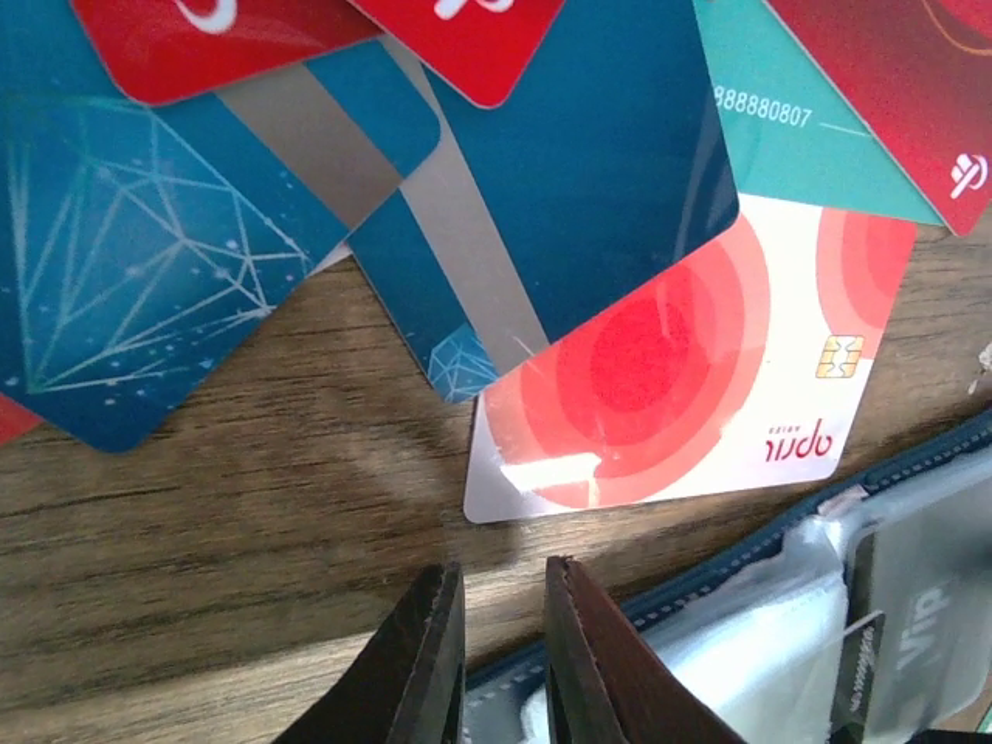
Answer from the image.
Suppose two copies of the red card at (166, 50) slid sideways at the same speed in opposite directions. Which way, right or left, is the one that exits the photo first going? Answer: left
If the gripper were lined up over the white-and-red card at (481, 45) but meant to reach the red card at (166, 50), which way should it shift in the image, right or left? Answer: left
